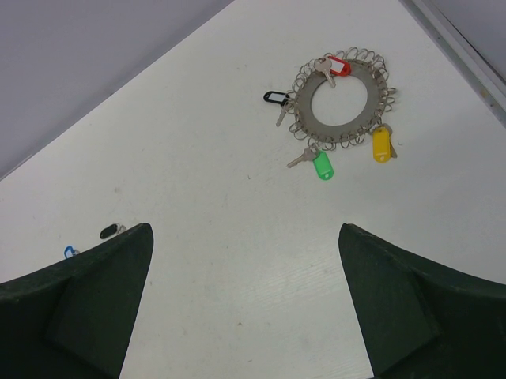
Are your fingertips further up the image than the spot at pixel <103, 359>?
yes
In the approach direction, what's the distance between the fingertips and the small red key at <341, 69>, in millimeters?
365 millimeters
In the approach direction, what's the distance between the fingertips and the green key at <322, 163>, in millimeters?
241 millimeters
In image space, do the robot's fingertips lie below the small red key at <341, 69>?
yes
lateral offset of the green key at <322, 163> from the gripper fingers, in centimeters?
10.7 centimeters to the right
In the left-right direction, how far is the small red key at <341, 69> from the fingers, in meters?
0.142 meters to the right
